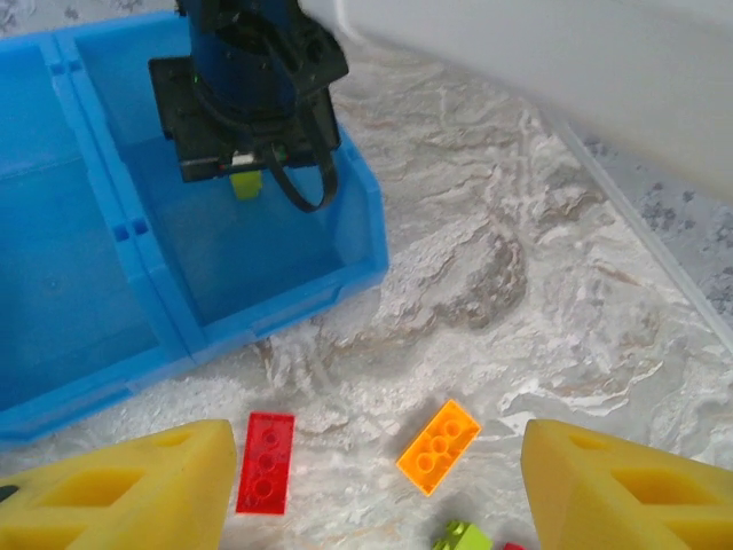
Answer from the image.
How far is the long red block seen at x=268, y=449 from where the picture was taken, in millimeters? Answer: 305 millimeters, roughly.
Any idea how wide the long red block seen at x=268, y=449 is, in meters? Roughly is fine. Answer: Around 0.03 meters across.
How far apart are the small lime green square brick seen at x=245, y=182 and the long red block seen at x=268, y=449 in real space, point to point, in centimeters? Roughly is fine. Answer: I'd say 22 centimeters.
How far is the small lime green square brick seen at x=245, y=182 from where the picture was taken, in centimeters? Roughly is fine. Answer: The camera is 39 centimeters from the small lime green square brick seen at x=245, y=182.
